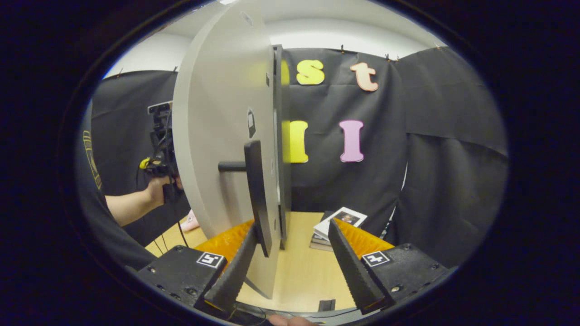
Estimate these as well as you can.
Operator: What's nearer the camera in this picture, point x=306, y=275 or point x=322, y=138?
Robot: Point x=306, y=275, I think.
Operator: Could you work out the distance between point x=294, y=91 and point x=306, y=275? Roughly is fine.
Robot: roughly 1.05m
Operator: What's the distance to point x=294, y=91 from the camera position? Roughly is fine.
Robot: It's 0.78m away.
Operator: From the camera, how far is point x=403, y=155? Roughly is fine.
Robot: Close to 0.78m.
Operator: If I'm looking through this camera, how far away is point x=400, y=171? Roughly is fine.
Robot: 0.81m or so.
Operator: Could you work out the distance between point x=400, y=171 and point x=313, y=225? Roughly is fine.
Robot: About 0.72m.
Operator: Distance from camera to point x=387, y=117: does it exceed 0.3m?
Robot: yes
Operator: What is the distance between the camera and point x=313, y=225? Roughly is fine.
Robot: It's roughly 0.72m from the lens.
